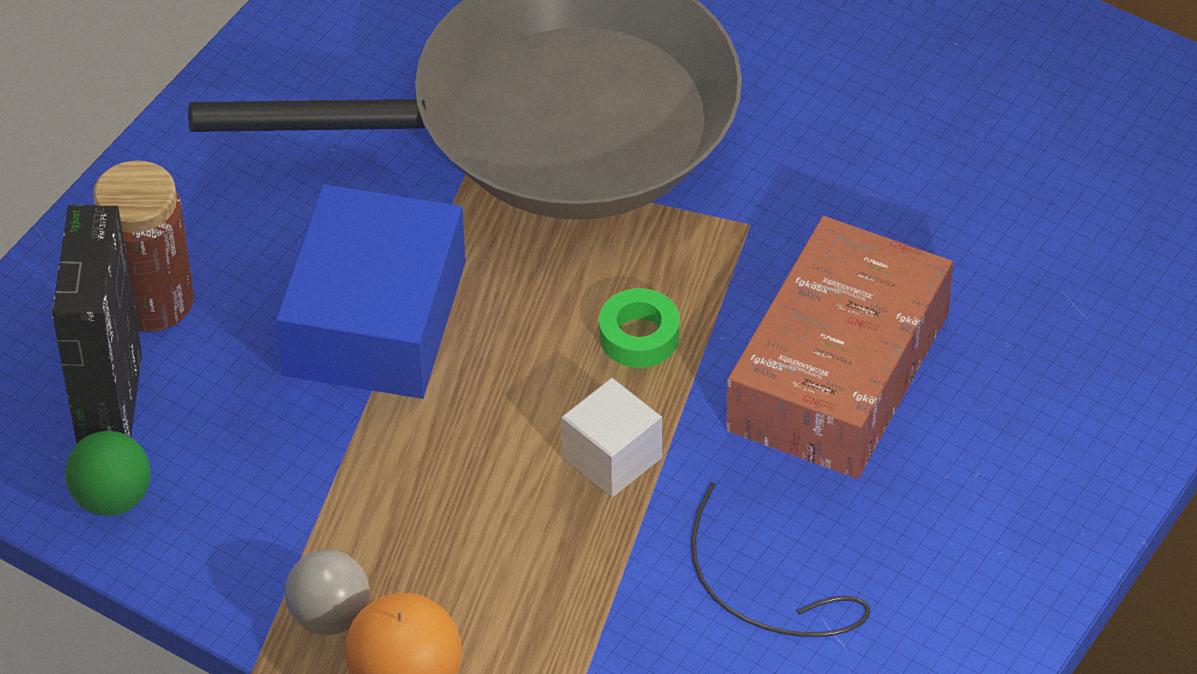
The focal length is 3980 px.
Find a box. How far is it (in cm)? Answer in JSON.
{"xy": [96, 322], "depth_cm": 264.8}
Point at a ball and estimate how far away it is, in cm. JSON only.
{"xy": [326, 592], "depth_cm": 263.0}
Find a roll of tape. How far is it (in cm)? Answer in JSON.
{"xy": [634, 345], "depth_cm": 280.1}
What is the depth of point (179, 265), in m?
2.797
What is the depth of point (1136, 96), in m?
2.971
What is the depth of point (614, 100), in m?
2.968
